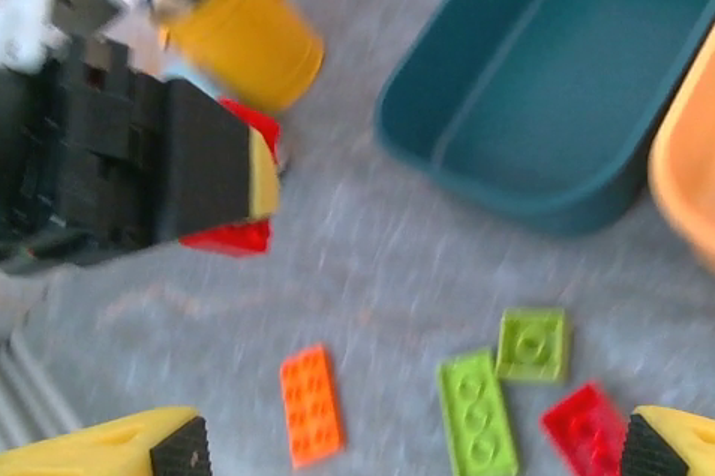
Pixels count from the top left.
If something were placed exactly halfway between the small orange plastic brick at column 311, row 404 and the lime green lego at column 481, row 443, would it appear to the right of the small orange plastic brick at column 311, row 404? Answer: yes
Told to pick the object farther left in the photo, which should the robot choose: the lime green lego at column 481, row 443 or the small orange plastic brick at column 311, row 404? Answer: the small orange plastic brick
